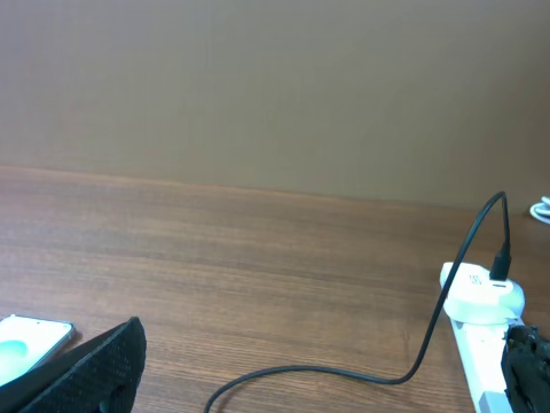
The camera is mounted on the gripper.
How far ahead of the fingertips, in the direction they point, is the phone near (24, 339)? Answer in a sentence.
Answer: The forward offset of the phone near (24, 339) from the gripper's fingertips along the gripper's axis is 162 millimeters.
To get my fingers lined up with the phone near (24, 339), which way and how far do I move sideways? Answer in a sentence.
Answer: To be in line with the phone near (24, 339), the fingertips should slide 255 millimeters to the left.
